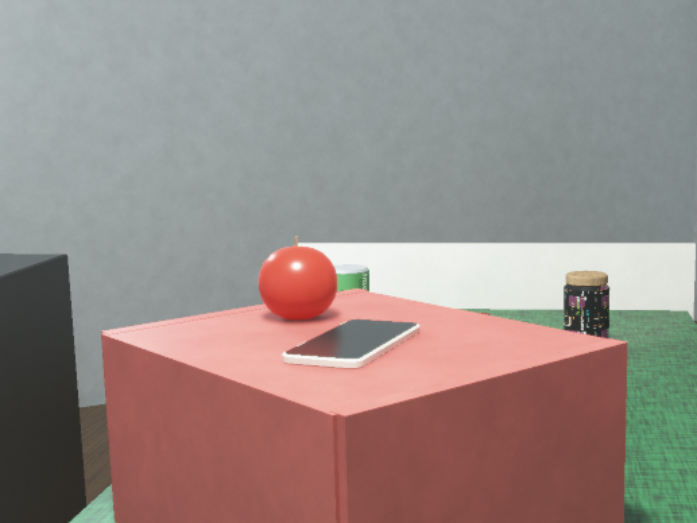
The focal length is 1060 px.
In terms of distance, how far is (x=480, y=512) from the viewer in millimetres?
797

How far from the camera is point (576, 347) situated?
34.57 inches

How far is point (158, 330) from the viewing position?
38.91 inches

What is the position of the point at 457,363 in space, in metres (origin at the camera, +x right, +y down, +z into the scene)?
(0.086, 0.081, 0.837)

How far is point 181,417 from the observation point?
87.9 centimetres

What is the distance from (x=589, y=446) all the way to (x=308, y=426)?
0.884 ft

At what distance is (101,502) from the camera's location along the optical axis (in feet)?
3.480

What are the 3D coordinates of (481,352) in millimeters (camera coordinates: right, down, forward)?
(110, 75, 869)

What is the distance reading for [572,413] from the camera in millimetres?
852

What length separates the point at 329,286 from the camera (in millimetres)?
998

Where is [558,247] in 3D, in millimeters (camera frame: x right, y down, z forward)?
(381, -26, 1914)

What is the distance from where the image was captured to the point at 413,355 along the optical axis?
2.845 ft

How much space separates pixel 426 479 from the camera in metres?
0.758

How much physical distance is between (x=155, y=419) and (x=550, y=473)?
0.337 meters
